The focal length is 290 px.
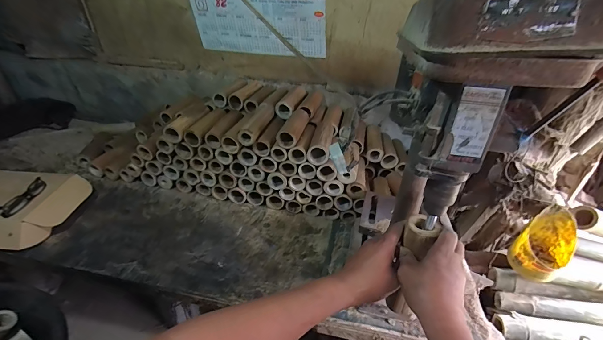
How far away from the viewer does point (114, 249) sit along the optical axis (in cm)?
76.0

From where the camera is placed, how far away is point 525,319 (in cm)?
70.7

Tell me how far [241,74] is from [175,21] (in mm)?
327

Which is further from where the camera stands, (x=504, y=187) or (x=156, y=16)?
(x=156, y=16)

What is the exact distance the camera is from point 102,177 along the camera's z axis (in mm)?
985

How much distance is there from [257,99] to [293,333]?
75.2cm

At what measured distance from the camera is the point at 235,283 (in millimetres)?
689

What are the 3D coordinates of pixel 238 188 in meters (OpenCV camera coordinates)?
(-0.196, 0.058, 0.908)

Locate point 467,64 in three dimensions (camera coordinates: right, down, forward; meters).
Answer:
(0.151, -0.096, 0.266)

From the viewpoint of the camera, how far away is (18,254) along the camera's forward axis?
72.9 centimetres

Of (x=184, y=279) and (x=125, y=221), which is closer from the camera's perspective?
(x=184, y=279)

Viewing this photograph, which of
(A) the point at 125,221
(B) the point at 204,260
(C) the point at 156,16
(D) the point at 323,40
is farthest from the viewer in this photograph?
(C) the point at 156,16

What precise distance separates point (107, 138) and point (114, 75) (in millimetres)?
309

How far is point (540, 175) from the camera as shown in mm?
623

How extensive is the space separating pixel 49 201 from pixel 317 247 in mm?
746

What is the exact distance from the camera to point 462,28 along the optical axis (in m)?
0.251

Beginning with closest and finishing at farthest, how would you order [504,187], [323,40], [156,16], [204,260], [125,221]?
1. [504,187]
2. [204,260]
3. [125,221]
4. [323,40]
5. [156,16]

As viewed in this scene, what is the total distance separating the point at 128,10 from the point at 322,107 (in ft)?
2.646

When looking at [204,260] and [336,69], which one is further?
[336,69]

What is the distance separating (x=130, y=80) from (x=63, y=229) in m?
0.691

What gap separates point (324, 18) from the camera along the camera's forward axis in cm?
88.7

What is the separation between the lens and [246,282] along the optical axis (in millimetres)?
694

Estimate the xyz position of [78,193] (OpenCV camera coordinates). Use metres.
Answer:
(-0.650, 0.068, 0.848)
